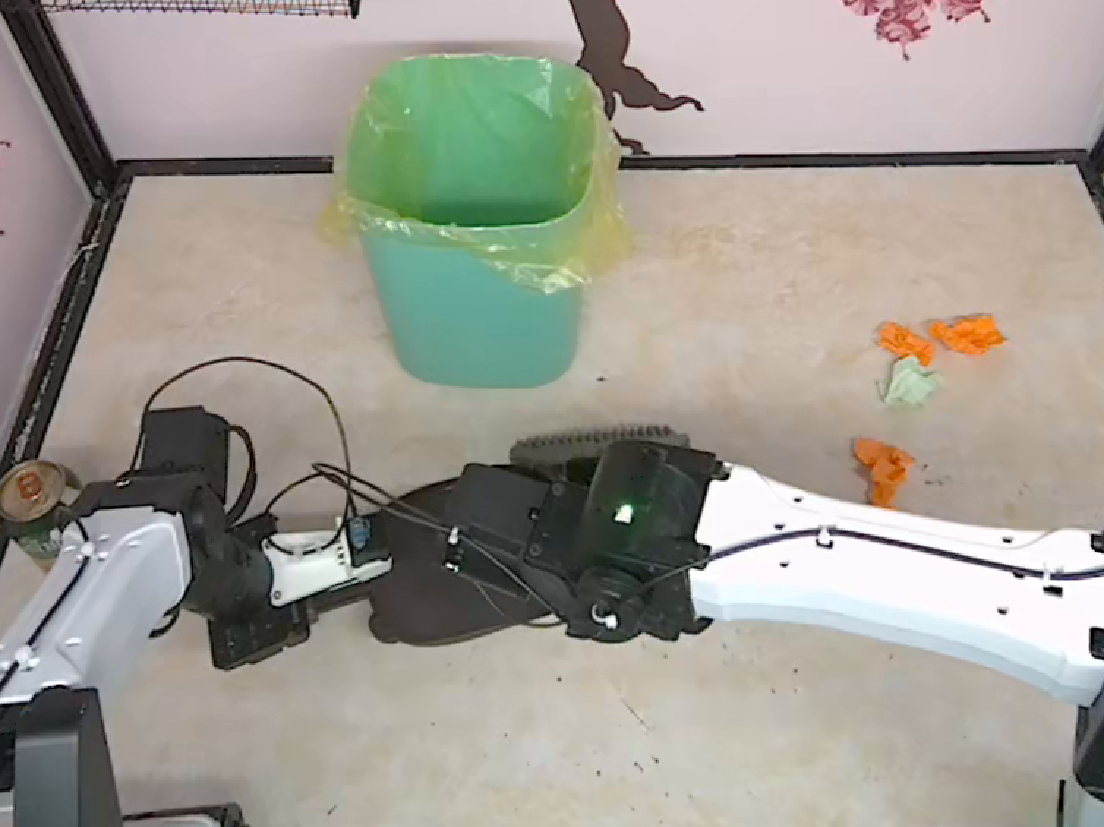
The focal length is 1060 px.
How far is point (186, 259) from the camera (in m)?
1.146
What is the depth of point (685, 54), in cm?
118.8
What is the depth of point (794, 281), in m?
1.135
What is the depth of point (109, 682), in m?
0.516
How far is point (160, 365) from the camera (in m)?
1.075
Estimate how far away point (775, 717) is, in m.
0.850
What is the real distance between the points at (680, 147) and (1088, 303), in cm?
47.0
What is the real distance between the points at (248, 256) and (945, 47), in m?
0.803
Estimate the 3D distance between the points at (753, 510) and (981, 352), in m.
0.650
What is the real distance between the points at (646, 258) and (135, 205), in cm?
58.2
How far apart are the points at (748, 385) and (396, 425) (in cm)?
34.7
